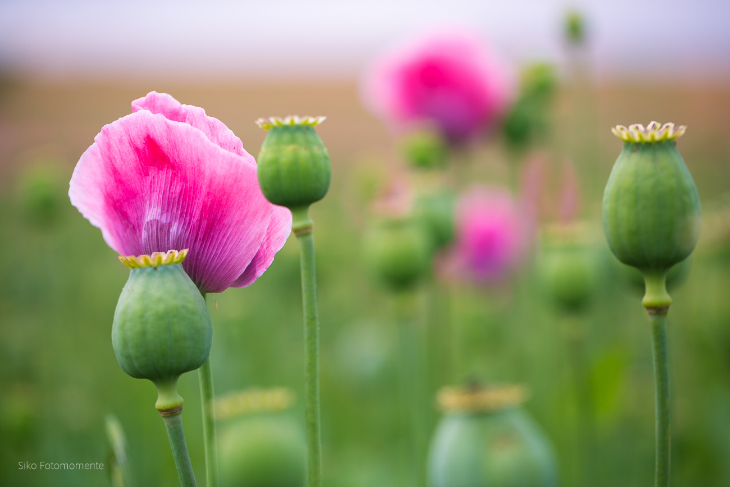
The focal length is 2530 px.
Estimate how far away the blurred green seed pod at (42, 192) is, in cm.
221.1
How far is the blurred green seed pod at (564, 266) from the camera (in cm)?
148.8
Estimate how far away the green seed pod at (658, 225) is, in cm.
94.7
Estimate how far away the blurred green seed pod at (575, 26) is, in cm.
200.7
